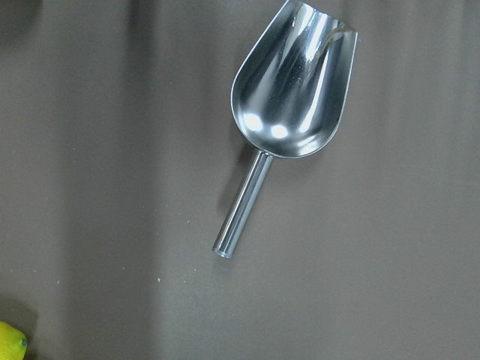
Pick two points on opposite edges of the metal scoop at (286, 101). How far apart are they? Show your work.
Physical span ≈ 23.0 cm
Endpoints: (213, 249), (329, 15)
Span in the image = √((329 - 213)² + (249 - 15)²) = 261 px
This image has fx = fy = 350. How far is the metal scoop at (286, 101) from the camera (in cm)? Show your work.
Distance = focal length × physical span / span in the image = 350 × 23.0 / 261 = 30.8 cm
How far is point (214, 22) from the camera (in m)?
0.32
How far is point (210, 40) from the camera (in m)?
0.32
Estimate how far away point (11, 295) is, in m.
0.34
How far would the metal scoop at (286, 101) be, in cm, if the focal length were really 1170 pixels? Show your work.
Distance = focal length × physical span / span in the image = 1170 × 23.0 / 261 = 103.1 cm
